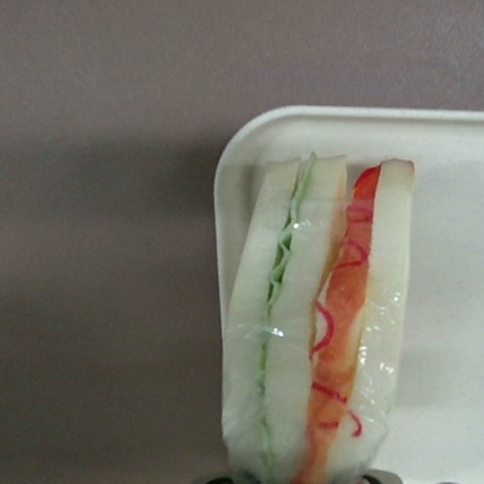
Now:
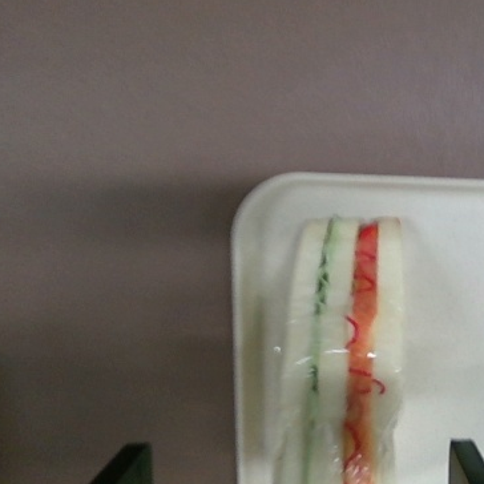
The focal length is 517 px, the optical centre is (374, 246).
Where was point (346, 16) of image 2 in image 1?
out of view
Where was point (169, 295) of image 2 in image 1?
[142, 263]
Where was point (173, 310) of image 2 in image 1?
[148, 281]
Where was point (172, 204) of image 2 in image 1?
[140, 149]
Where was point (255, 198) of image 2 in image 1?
[244, 141]
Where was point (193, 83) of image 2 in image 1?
out of view
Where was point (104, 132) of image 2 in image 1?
[51, 56]
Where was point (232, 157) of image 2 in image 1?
[213, 88]
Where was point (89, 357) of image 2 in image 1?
[51, 337]
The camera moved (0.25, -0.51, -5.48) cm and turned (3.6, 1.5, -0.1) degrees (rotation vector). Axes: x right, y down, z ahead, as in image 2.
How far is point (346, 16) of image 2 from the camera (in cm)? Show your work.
Match in image 1: out of view, so can't triangulate
Depth by eye ≈ 25.1 cm
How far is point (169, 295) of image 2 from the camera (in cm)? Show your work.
Match in image 1: (142, 263)
Lens distortion: small
Without the rotation = (142, 263) rotated by (-3.6, -1.5, 0.1) degrees = (124, 296)
Disparity in x = 124 - 169 = -45 px
Pixels from centre = 124 - 374 = -250 px
Depth = (focal length × move right - pixels from centre × move ahead) / disparity = (517 × 0.25 - (-250) × (-5.48)) / (-45) = (129.25 - 1370) / (-45) = -1240.75 / (-45) = 27.6 cm
